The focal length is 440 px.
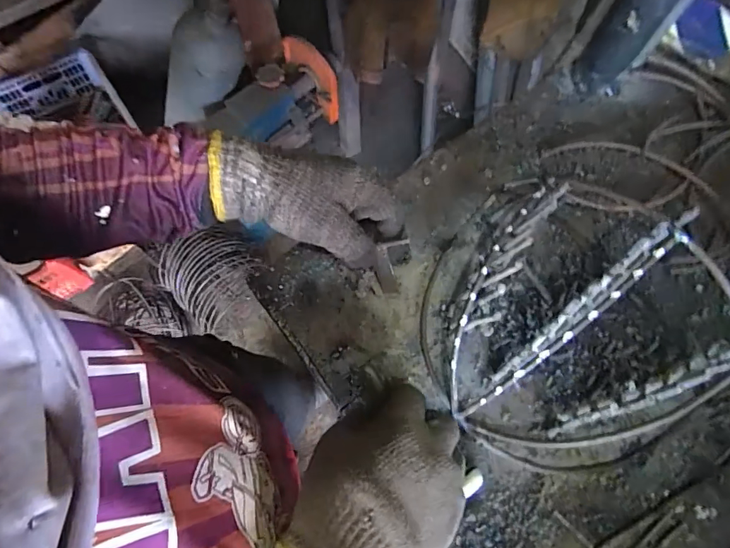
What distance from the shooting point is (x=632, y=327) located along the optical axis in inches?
15.38

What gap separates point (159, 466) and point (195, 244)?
3.567 ft

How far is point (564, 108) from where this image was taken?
47.3 centimetres

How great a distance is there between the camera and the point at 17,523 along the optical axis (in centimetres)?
14.5

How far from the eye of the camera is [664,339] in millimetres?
391

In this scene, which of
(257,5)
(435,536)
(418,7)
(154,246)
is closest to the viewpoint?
(435,536)

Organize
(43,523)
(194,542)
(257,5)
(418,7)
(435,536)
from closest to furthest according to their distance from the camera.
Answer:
(43,523) < (194,542) < (435,536) < (418,7) < (257,5)

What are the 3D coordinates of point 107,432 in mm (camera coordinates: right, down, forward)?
(-122, 75, 210)

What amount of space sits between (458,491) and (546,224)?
0.875 ft

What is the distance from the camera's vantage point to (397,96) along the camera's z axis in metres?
1.536

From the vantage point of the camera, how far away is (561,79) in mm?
491

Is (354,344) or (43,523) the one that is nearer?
(43,523)

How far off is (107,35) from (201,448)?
164.6 centimetres

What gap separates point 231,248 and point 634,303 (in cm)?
106.3

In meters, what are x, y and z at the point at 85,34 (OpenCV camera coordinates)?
(-0.892, -0.765, 1.412)

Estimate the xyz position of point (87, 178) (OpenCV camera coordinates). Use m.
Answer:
(-0.189, -0.065, 0.301)

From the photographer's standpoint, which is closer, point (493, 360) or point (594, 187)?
point (493, 360)

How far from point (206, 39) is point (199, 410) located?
0.919 meters

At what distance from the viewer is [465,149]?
45.2cm

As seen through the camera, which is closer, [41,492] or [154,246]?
[41,492]

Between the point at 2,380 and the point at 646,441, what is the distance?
1.399ft

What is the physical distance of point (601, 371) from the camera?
0.377 meters

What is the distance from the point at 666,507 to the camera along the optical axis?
0.341 metres
